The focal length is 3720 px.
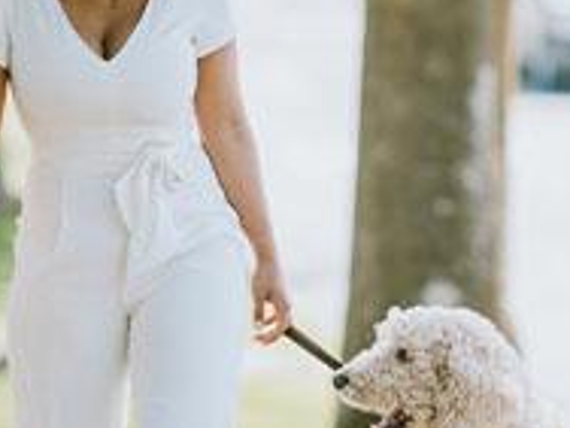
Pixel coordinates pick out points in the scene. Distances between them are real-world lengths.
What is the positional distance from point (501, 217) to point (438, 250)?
11.5 inches

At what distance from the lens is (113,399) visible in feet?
22.4

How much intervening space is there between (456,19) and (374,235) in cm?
83

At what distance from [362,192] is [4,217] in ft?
36.3

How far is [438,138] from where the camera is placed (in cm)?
1236

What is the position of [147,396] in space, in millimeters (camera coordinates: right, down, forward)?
(-247, 327, 6707)

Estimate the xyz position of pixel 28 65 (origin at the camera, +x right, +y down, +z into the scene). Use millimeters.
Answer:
(-457, -266, 6674)

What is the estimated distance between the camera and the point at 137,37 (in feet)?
21.8

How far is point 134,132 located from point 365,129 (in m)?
5.94

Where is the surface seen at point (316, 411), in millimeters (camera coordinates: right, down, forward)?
(135, 837, 15819)

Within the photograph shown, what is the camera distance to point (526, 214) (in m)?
25.1

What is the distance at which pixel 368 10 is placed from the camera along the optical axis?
12532 millimetres

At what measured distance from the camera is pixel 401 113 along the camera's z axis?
487 inches

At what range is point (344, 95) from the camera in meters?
35.2

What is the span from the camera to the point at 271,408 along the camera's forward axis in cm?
1591

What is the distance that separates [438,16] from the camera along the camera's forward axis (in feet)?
40.1
